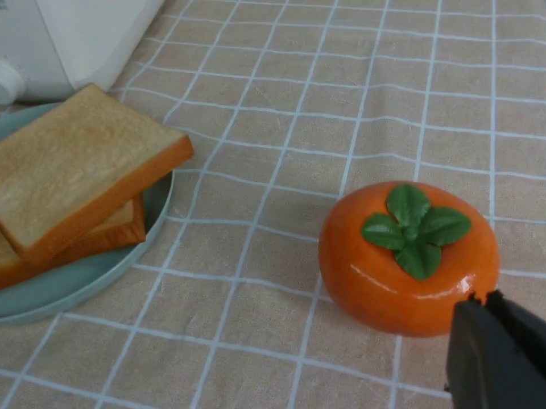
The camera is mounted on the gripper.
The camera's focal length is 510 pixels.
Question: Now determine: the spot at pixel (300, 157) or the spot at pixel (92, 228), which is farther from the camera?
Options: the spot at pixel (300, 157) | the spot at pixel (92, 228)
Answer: the spot at pixel (300, 157)

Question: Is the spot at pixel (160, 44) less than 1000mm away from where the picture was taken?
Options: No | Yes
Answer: Yes

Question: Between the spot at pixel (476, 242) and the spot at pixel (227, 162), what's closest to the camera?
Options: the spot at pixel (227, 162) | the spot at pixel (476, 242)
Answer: the spot at pixel (476, 242)

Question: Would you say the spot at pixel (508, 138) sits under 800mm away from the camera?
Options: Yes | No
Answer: Yes

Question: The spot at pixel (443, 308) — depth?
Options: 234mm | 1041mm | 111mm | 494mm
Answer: 234mm

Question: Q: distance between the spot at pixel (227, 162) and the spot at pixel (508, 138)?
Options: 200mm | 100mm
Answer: 200mm

